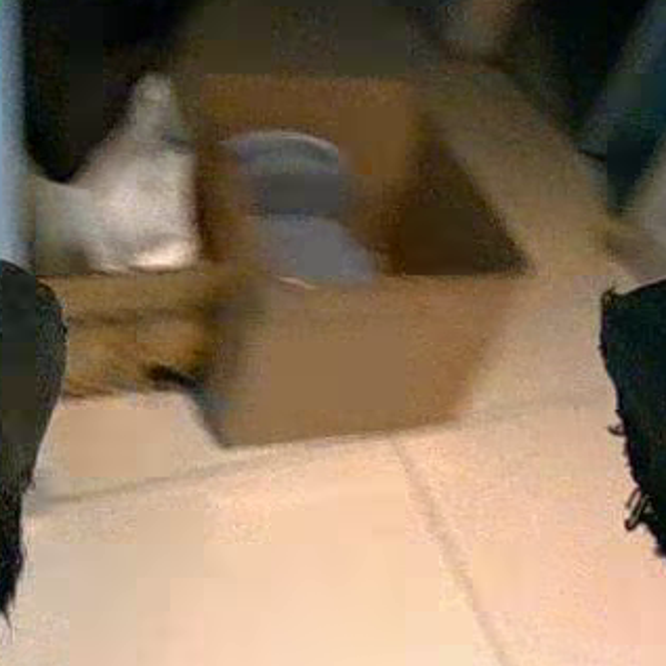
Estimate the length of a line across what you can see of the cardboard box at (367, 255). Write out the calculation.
True size ≈ 32.6 cm
Edge pixels: (215, 260), (517, 251)
Size in the image = √((517 − 215)² + (260 − 251)²) = 302 px
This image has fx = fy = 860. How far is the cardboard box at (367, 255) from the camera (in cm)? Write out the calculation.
Distance from the camera = focal length × true size / size in the image = 860 × 32.6 / 302 = 92.8 cm
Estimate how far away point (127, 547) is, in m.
0.90
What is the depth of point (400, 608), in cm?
88.8
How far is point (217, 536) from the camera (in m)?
0.92
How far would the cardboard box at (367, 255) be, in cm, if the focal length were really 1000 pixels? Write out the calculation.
Distance from the camera = focal length × true size / size in the image = 1000 × 32.6 / 302 = 107.9 cm
